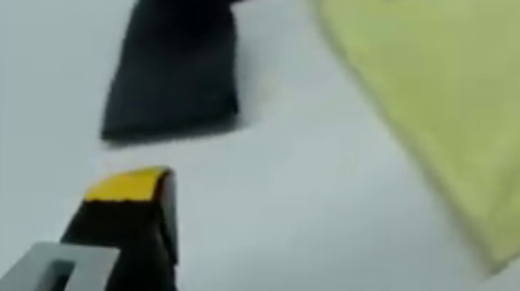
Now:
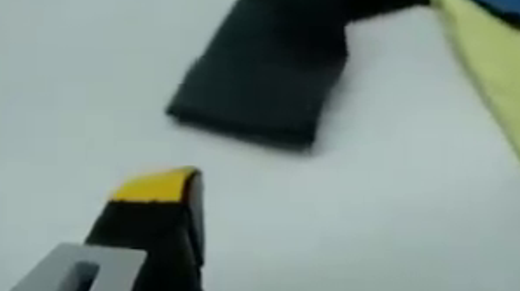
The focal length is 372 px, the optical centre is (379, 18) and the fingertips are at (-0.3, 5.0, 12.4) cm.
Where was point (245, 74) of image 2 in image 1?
[156, 74]
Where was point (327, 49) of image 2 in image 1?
[217, 34]
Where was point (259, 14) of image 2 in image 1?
[157, 14]
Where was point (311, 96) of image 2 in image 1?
[205, 82]
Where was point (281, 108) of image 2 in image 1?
[181, 99]
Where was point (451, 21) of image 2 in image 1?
out of view
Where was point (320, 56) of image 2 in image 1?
[211, 42]
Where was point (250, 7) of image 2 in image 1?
[148, 9]
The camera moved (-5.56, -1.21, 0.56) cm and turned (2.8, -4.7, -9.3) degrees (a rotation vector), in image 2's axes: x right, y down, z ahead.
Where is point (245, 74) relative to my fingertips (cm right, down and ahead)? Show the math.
In image 1: (156, 74)
Lens distortion: too large to triangulate
Estimated depth ≈ 21.4 cm
Right of the camera ≈ -8.1 cm
Down from the camera ≈ 3.4 cm
Offset = (right, down, depth) − fingertips = (-8.1, 3.4, 21.4) − (-0.3, 5.0, 12.4) = (-7.8, -1.6, 9.0) cm
If I closed now, would that point be between the fingertips? no
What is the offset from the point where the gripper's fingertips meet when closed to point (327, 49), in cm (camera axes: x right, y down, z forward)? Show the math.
In image 1: (217, 34)
Lens distortion: too large to triangulate
Estimated depth ≈ 22.9 cm
Right of the camera = (x − centre x) × depth ÷ focal length = (327 − 379) × 22.9 ÷ 372 = -3.2 cm
Down from the camera = (y − centre y) × depth ÷ focal length = (49 − 18) × 22.9 ÷ 372 = 1.9 cm
Offset = (right, down, depth) − fingertips = (-3.2, 1.9, 22.9) − (-0.3, 5.0, 12.4) = (-2.9, -3.1, 10.5) cm
If I closed now, would that point be between the fingertips? no
